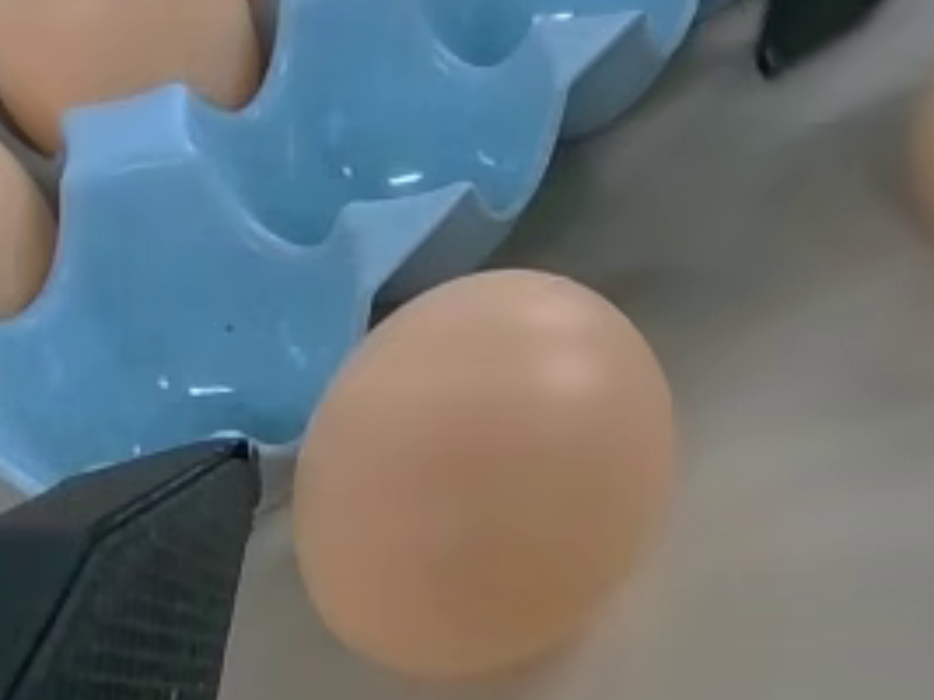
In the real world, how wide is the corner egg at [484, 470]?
4.0 cm
